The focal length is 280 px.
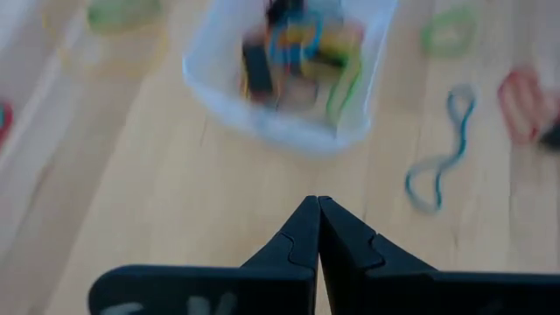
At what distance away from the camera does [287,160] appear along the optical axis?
10.51 inches

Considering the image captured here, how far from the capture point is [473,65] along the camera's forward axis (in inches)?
12.13

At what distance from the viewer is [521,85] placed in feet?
1.002

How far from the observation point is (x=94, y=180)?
251 millimetres

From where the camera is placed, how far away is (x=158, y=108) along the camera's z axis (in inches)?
10.71

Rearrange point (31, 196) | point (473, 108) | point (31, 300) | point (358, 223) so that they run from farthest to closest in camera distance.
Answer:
1. point (473, 108)
2. point (31, 196)
3. point (31, 300)
4. point (358, 223)

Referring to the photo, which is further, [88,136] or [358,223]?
[88,136]

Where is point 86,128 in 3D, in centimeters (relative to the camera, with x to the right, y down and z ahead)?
(-18.4, -3.0, 26.2)

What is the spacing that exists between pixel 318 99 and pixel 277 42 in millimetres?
68

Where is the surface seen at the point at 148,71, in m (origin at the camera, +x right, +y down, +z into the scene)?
(-0.134, -0.089, 0.281)

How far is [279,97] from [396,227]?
164 millimetres

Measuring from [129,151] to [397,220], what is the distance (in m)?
0.254

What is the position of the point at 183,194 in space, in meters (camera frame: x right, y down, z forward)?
(-0.089, 0.030, 0.253)

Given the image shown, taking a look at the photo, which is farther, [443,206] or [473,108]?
[473,108]

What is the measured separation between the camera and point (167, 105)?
0.273m

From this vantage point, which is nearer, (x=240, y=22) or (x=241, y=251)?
(x=241, y=251)

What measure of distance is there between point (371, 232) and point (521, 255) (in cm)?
27.7

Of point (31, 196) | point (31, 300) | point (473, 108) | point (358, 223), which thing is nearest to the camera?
point (358, 223)

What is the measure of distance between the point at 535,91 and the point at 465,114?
0.091 m

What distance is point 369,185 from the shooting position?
0.266m

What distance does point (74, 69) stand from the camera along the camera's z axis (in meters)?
0.277

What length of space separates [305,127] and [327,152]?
0.032 meters

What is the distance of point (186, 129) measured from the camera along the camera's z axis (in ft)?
0.880
